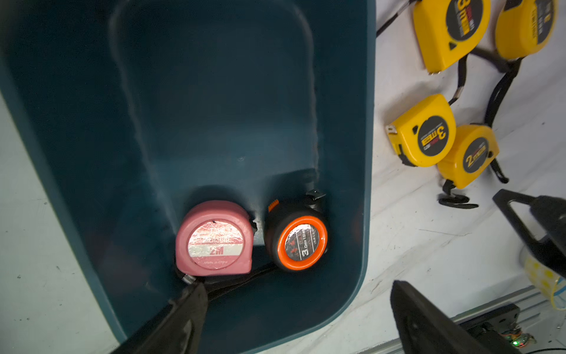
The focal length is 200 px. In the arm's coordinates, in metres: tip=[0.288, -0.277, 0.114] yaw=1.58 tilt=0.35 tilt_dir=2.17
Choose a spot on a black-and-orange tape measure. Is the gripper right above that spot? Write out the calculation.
Black-and-orange tape measure: at (297, 239)
Going straight down, the gripper lands at: (263, 216)
Error right in the picture ~ 0.022 m
Error up in the picture ~ -0.010 m
Picture right, in the arm's axes = (cos(yaw), sin(yaw)) = (cos(1.58), sin(1.58)) = (-0.009, 1.000)
Picture up, in the arm's axes = (-sin(yaw), cos(yaw)) = (-1.000, -0.009)
Move = error right * picture right + error up * picture up = 0.022 * (-0.009, 1.000) + (-0.010) * (-1.000, -0.009) = (0.010, 0.022) m
Target = tip + move = (0.288, -0.277) + (0.010, 0.022) = (0.298, -0.255) m
Distance to move = sqrt(0.010**2 + 0.022**2) = 0.024 m
Lined up (within 0.02 m)? 0.024 >= 0.02, so no
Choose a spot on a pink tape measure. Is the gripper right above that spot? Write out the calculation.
Pink tape measure: at (214, 239)
Going straight down, the gripper lands at: (263, 216)
Error right in the picture ~ -0.040 m
Error up in the picture ~ -0.010 m
Picture right, in the arm's axes = (cos(yaw), sin(yaw)) = (cos(1.58), sin(1.58)) = (-0.009, 1.000)
Picture up, in the arm's axes = (-sin(yaw), cos(yaw)) = (-1.000, -0.009)
Move = error right * picture right + error up * picture up = -0.040 * (-0.009, 1.000) + (-0.010) * (-1.000, -0.009) = (0.010, -0.040) m
Target = tip + move = (0.288, -0.277) + (0.010, -0.040) = (0.298, -0.317) m
Distance to move = sqrt(0.010**2 + (-0.040)**2) = 0.041 m
Lined up (within 0.02 m)? 0.041 >= 0.02, so no
